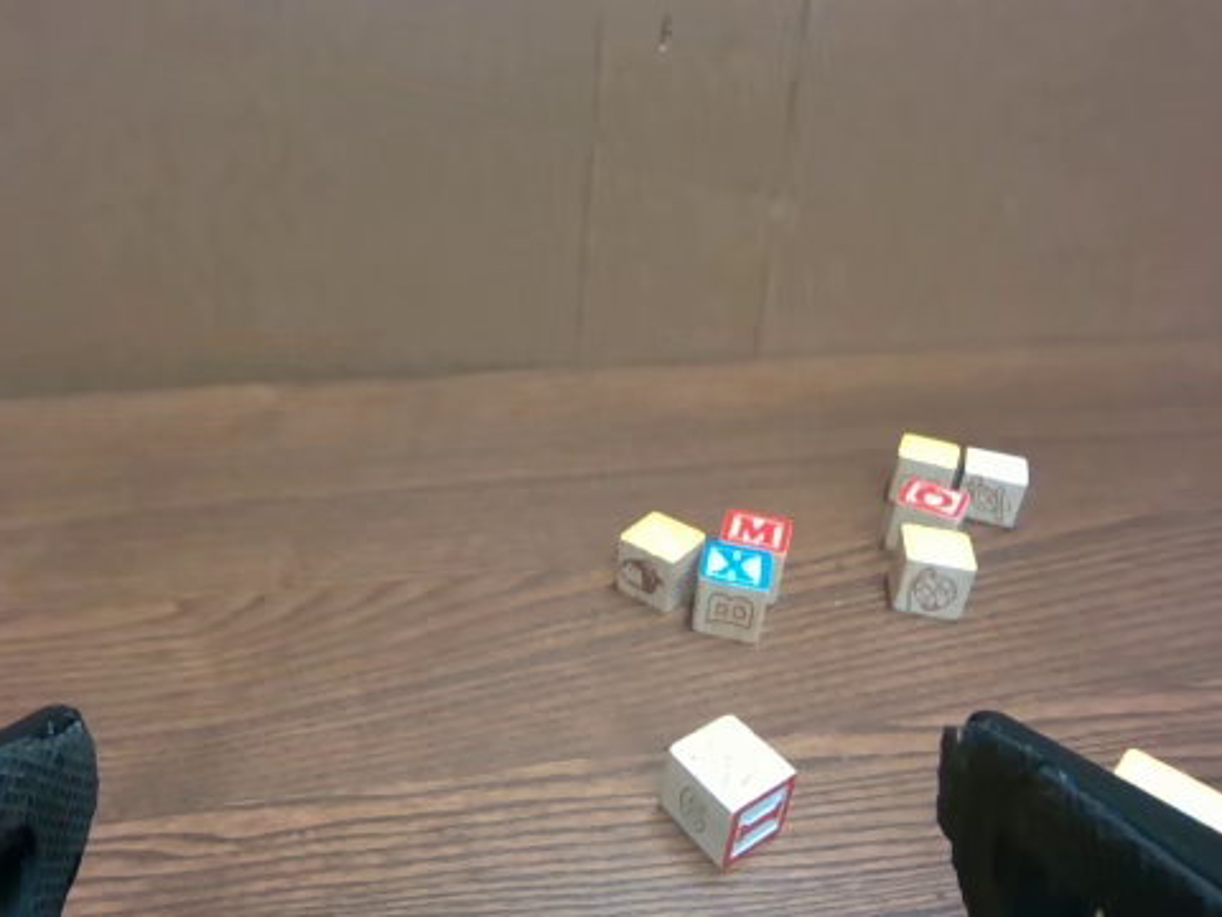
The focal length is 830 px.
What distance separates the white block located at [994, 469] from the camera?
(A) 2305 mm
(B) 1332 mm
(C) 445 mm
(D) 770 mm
C
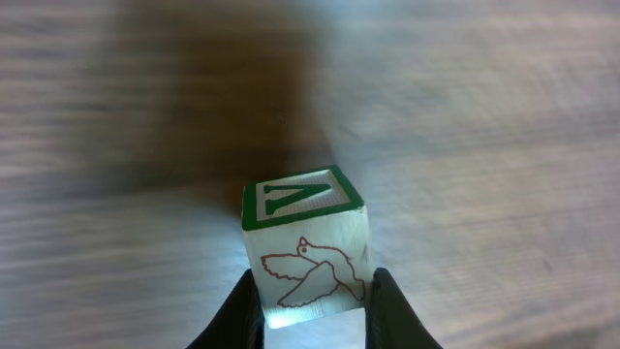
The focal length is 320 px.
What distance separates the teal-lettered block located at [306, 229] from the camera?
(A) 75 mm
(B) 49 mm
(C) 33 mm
A
